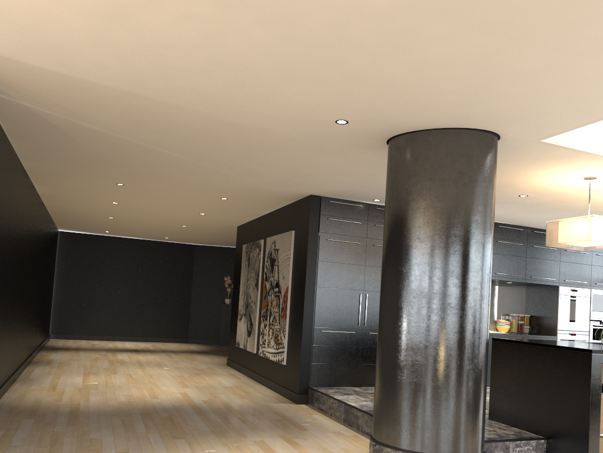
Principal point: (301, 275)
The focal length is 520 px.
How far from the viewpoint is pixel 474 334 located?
398 cm

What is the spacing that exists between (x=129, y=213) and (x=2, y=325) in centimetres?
413

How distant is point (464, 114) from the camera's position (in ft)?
12.4

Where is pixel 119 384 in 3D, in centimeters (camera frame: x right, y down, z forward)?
(-256, 152, 732)

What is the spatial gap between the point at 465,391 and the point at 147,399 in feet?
13.3

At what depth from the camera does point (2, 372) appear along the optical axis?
603cm

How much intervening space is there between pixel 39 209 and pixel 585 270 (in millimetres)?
9011

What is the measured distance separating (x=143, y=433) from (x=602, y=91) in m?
4.54

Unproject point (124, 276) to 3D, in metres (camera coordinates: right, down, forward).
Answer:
(-4.68, 0.01, 13.74)

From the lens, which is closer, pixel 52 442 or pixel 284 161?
pixel 52 442

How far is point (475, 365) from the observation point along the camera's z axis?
3.98 m

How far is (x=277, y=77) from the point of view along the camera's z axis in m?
3.35

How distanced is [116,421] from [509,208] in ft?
17.9

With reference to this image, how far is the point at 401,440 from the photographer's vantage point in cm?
404

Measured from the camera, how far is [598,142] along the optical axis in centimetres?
447

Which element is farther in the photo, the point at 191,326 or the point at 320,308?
the point at 191,326

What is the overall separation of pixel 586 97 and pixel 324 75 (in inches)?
66.5

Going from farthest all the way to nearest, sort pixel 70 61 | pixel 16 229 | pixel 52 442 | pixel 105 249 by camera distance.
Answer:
pixel 105 249 → pixel 16 229 → pixel 52 442 → pixel 70 61

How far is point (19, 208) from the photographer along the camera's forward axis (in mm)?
6224

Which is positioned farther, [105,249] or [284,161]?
[105,249]

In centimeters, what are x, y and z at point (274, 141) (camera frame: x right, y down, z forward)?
(-24, -121, 470)

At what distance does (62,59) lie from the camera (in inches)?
129

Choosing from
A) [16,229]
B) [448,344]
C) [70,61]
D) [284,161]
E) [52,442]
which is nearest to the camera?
[70,61]
